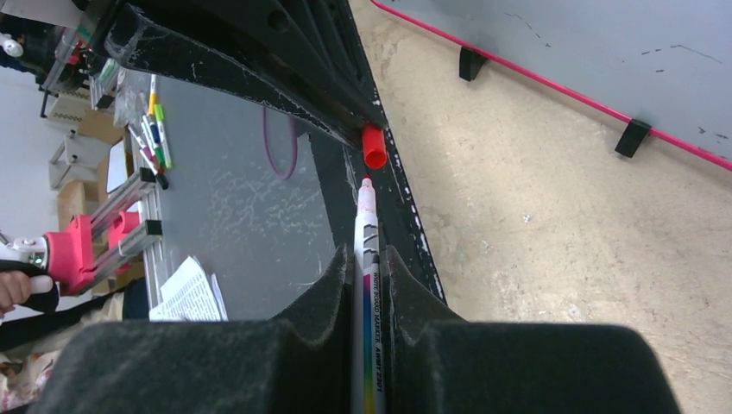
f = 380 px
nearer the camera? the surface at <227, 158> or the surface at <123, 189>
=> The surface at <227, 158>.
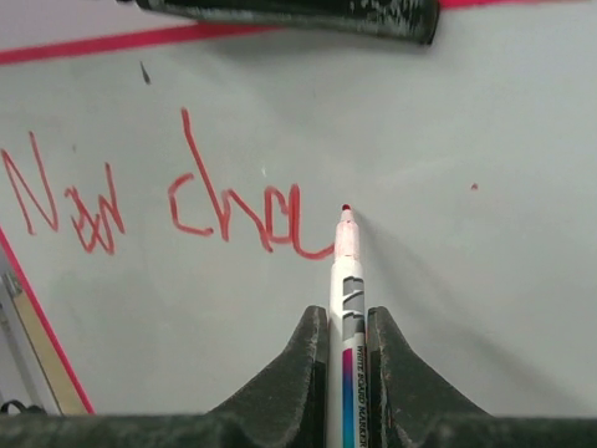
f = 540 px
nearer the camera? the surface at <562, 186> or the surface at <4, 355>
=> The surface at <562, 186>.
